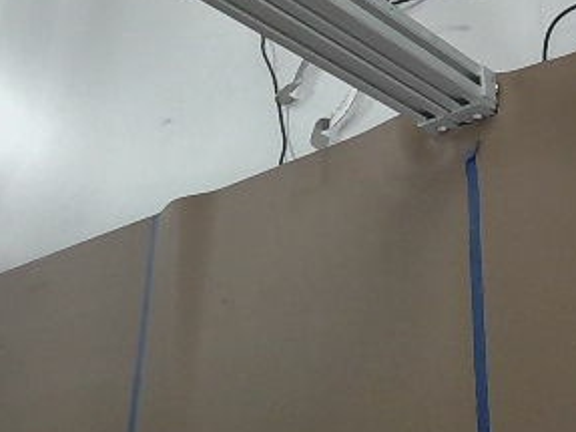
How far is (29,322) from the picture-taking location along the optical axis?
1.100 metres

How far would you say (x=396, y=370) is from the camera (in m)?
0.684

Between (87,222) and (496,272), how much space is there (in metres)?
0.767

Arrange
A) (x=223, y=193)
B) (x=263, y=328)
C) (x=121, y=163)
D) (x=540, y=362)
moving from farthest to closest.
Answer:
1. (x=121, y=163)
2. (x=223, y=193)
3. (x=263, y=328)
4. (x=540, y=362)

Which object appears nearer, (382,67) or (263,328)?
(382,67)

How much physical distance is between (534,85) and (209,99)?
57.7cm

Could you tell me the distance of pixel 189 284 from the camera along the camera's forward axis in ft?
2.952

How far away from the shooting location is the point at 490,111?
67.3cm

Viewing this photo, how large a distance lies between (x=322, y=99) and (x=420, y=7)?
14.9 cm

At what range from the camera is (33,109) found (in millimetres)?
1512

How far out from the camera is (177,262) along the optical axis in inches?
36.41

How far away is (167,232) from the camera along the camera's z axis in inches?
37.32

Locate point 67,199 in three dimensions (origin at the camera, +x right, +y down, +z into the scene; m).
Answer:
(-0.304, -0.024, 1.348)

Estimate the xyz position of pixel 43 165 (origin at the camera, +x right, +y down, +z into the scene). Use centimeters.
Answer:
(-35.8, -7.6, 143.1)

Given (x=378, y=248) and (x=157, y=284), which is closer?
(x=378, y=248)

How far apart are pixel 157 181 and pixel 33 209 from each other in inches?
11.69

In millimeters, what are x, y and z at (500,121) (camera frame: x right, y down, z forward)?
(157, -70, 673)

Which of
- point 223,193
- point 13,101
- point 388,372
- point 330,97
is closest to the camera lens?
point 388,372

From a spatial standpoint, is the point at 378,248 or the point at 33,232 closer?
the point at 378,248

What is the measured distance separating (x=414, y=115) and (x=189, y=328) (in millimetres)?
320

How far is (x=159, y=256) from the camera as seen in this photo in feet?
3.121

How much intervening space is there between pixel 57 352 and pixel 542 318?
601mm

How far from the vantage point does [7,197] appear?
148.5 centimetres
